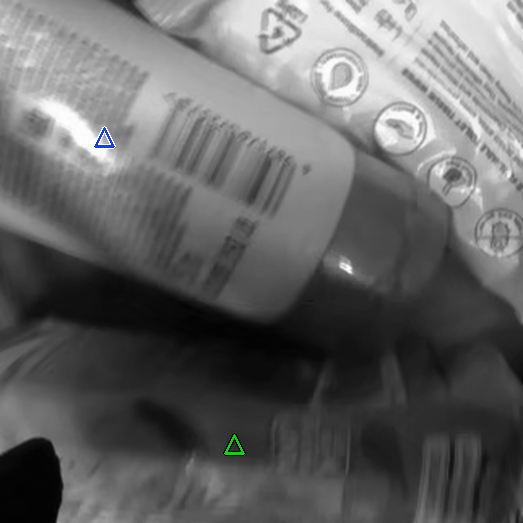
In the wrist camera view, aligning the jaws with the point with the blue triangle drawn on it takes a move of 42 mm left and 52 mm up.
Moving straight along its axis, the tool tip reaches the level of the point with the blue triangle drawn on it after 37 mm.
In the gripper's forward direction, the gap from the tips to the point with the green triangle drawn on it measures 17 mm.
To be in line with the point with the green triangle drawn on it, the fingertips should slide 17 mm left.
